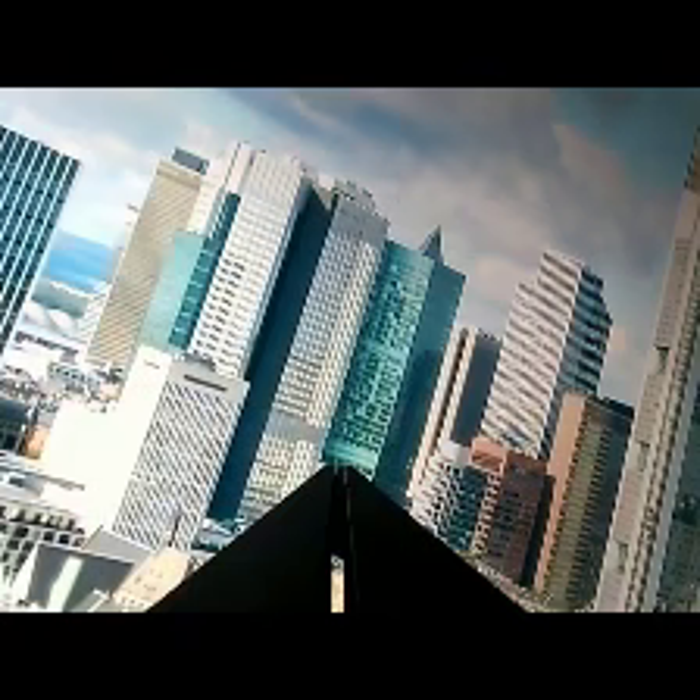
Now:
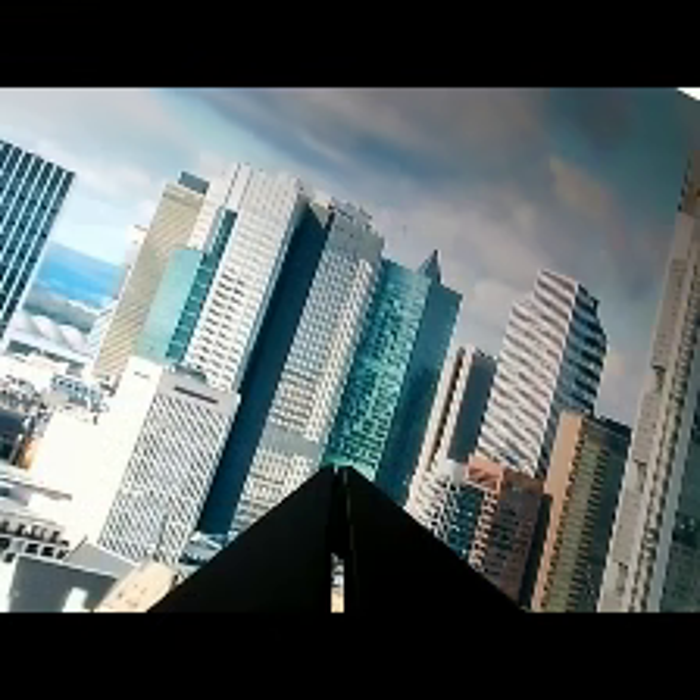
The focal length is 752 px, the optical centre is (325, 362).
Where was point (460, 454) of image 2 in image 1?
[464, 437]
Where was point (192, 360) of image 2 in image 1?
[197, 348]
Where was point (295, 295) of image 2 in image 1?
[298, 280]
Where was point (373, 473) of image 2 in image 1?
[376, 457]
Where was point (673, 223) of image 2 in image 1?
[679, 200]
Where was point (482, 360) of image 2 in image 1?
[486, 342]
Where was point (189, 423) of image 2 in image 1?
[198, 411]
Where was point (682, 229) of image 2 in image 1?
[688, 207]
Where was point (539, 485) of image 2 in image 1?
[542, 467]
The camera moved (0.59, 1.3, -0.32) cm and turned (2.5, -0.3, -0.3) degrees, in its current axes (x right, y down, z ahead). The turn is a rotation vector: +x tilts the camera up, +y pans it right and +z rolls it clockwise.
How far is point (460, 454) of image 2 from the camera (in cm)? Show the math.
Match in image 1: (464, 437)
Lens distortion: small
With the camera's turn undone = (464, 437) rotated by (-2.5, 0.3, 0.3) degrees = (468, 471)
Shift in y = 471 − 454 = 17 px
Pixels from centre = 471 − 362 = 109 px
Depth = (focal length × move down − pixels from centre × move ahead) ÷ shift = (752 × 1.3 − 109 × (-0.32)) ÷ 17 = (977.6 − (-34.88)) ÷ 17 = 1012.48 ÷ 17 = 59.6 cm
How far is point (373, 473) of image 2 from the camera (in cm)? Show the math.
Match in image 1: (376, 457)
Lens distortion: small
With the camera's turn undone = (376, 457) rotated by (-2.5, 0.3, 0.3) degrees = (380, 491)
Shift in y = 491 − 473 = 18 px
Pixels from centre = 491 − 362 = 129 px
Depth = (focal length × move down − pixels from centre × move ahead) ÷ shift = (752 × 1.3 − 129 × (-0.32)) ÷ 18 = (977.6 − (-41.28)) ÷ 18 = 1018.88 ÷ 18 = 56.6 cm
